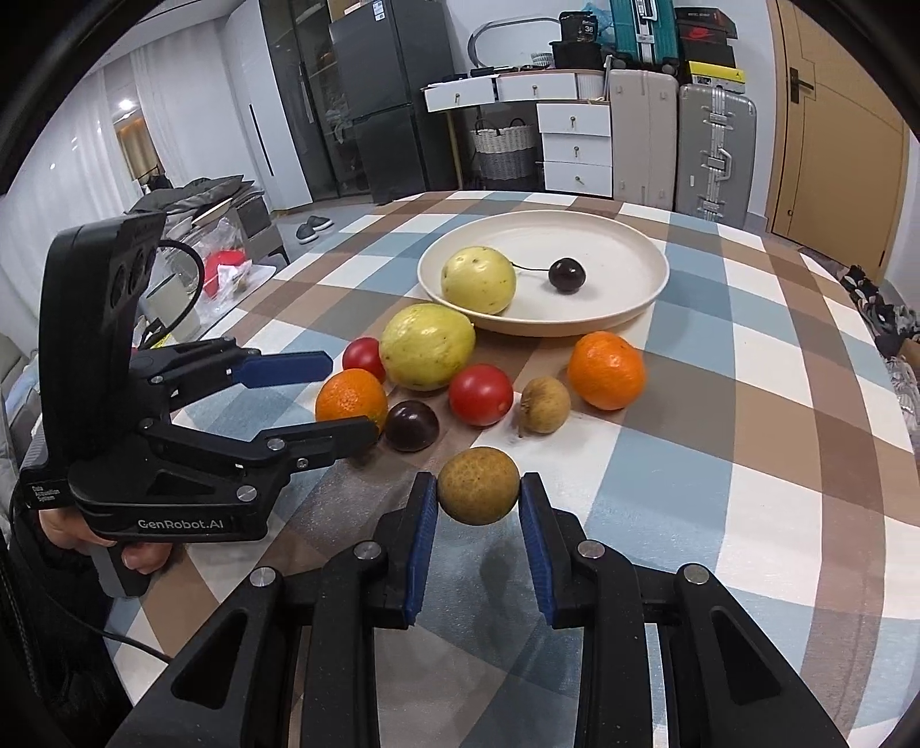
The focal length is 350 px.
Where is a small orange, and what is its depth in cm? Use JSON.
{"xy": [605, 367], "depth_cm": 15.9}
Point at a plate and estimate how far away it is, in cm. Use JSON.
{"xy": [627, 271], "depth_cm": 26.1}
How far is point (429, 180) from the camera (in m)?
1.799
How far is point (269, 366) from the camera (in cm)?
17.2
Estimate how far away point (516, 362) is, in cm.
21.3
